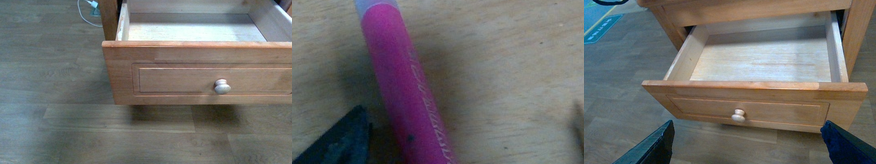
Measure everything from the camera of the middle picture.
Operator: Looking at the image, how far left or right of the fingertips is the pink marker located at x=412, y=110? [centimeters] A rough figure will do. Digits only. Positive means right.
Robot: -2
Operator: How far is the pink marker located at x=412, y=110 from where the picture was taken? [centimeters] A rough figure will do. Digits only.
Robot: 10
